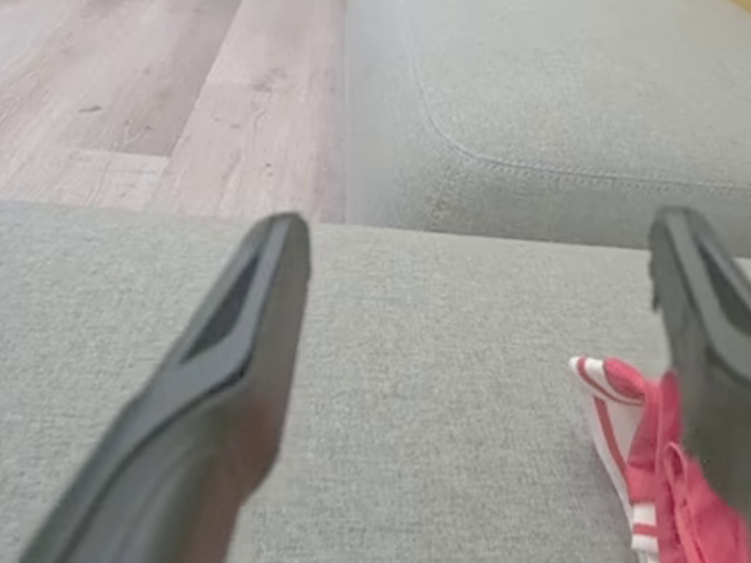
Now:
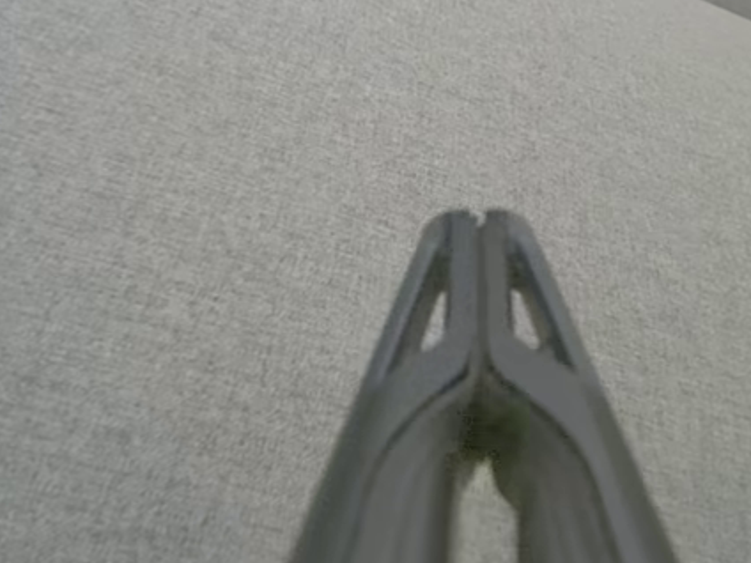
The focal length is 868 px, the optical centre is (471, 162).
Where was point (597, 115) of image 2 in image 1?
[545, 489]
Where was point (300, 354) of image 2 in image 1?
out of view
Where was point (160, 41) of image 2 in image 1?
out of view
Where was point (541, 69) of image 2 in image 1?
[475, 453]
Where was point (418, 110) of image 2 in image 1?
out of view
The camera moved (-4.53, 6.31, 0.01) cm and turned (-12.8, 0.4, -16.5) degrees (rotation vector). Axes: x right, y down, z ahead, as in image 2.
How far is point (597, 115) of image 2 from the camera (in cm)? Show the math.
In image 1: (545, 489)
Lens distortion: small
Without the rotation = (545, 489) rotated by (12.8, -0.4, 16.5) degrees = (471, 290)
Shift in y = 290 - 115 = 175 px
Pixels from centre = 290 - 162 = 128 px
Depth = (focal length × move down - pixels from centre × move ahead) / shift = (868 × 6.31 - 128 × 0.01) / 175 = (5477.08 - 1.28) / 175 = 5475.8 / 175 = 31.3 cm
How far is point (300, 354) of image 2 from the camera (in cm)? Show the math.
In image 1: out of view, so can't triangulate
Depth by eye ≈ 19.4 cm
